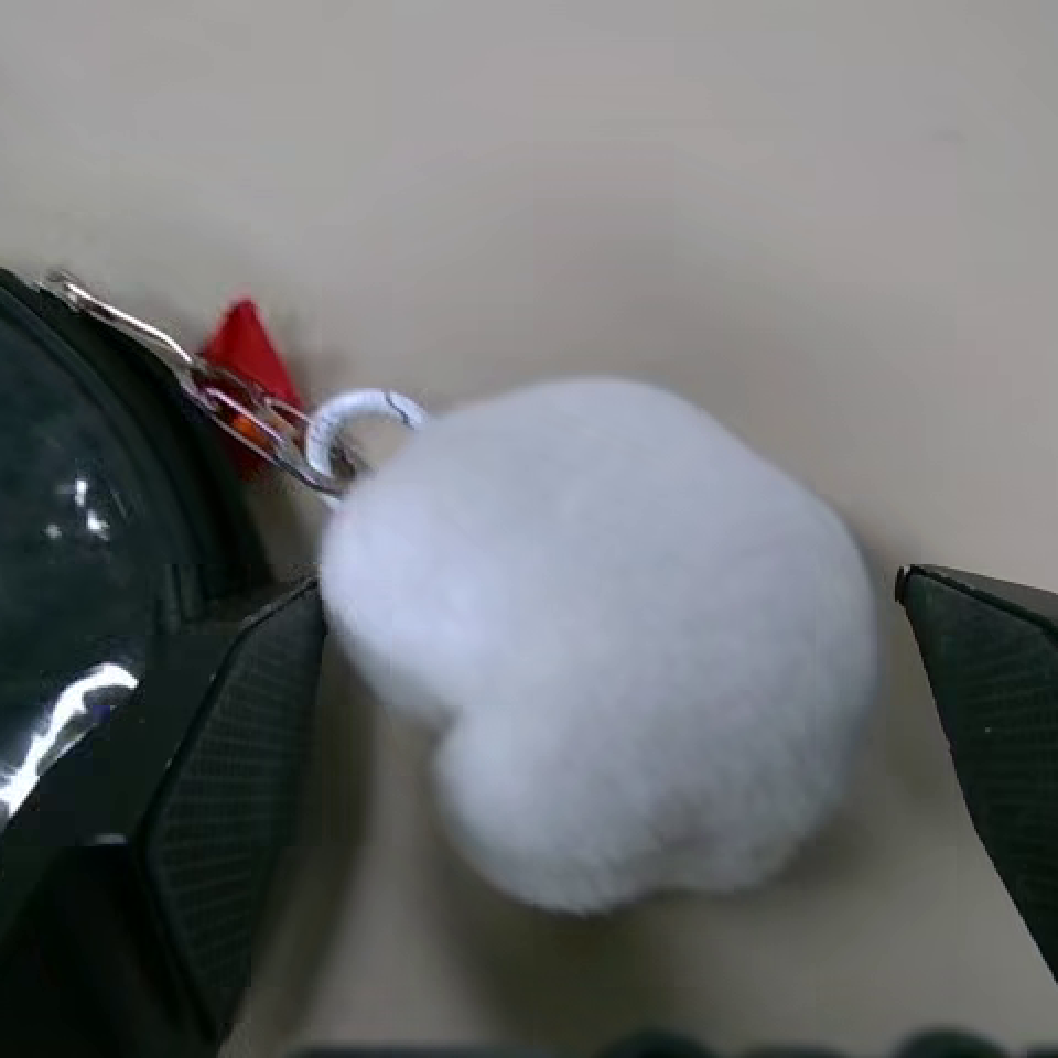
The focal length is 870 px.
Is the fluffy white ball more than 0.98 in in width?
Yep
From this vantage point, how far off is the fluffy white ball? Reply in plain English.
I'd say 3.2 in.
